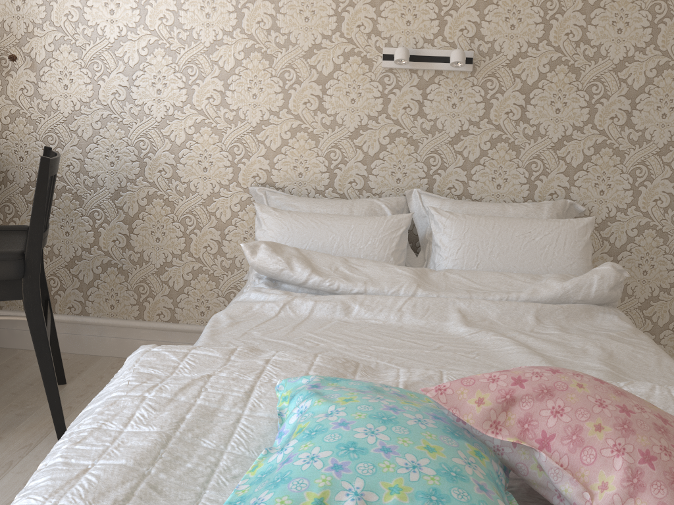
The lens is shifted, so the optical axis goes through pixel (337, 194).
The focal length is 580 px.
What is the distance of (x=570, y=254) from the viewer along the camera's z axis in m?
1.83

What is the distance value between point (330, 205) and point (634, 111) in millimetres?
1140

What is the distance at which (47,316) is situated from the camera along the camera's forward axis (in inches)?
73.9

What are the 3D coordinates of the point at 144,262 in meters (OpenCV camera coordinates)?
(-0.76, 0.27, 2.31)

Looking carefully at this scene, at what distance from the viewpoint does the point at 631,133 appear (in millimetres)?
2093

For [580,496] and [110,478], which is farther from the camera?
[110,478]

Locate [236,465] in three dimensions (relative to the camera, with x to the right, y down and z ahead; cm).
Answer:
(-14, 39, 83)

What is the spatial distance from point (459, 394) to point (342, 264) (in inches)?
40.1

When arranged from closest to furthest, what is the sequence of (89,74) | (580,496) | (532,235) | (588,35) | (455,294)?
(580,496) → (455,294) → (532,235) → (588,35) → (89,74)

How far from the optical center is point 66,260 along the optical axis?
233 centimetres

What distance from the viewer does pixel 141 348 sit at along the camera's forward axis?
1.14 m

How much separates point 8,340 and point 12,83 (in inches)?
41.1

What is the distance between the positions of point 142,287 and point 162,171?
474 millimetres

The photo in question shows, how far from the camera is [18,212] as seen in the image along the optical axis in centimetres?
232

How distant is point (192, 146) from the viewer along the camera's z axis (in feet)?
7.32

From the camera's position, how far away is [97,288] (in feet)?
7.67

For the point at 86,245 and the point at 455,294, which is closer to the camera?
the point at 455,294

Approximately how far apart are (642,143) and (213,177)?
5.21ft

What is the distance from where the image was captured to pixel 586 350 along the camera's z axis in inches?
54.3

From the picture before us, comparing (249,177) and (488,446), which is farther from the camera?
(249,177)

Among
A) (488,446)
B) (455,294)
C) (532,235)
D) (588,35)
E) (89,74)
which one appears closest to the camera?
(488,446)

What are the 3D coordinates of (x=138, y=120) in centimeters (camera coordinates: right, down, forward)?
(-76, -29, 223)

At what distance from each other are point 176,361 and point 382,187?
4.12ft
